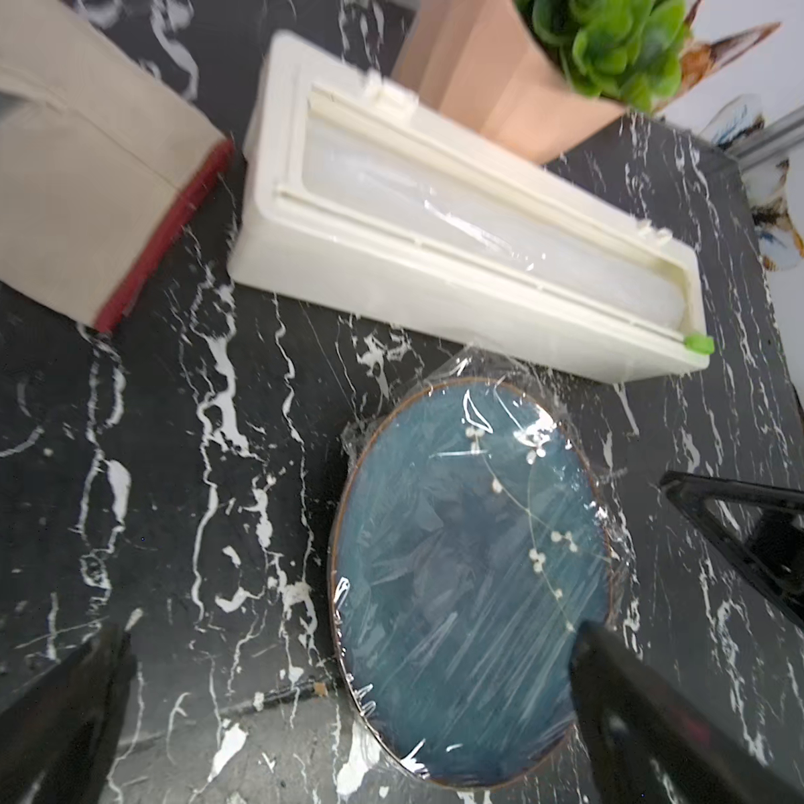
the plastic wrap @ (476,554) left/right of gripper = right
the plastic wrap @ (476,554) offset from fingertips along pointing direction (metres) = 0.142
